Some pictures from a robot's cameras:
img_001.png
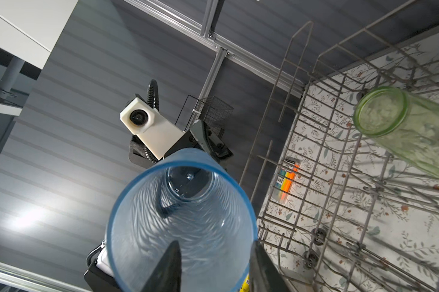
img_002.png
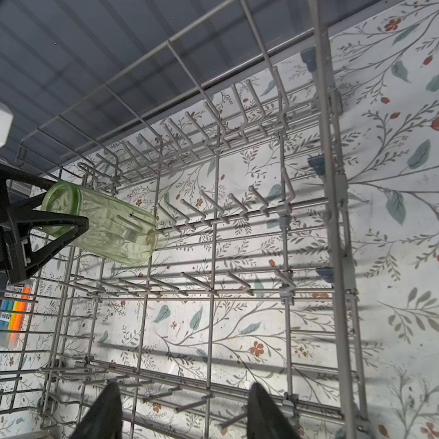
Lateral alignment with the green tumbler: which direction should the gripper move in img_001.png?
Right.
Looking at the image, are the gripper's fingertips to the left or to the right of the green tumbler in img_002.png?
Right.
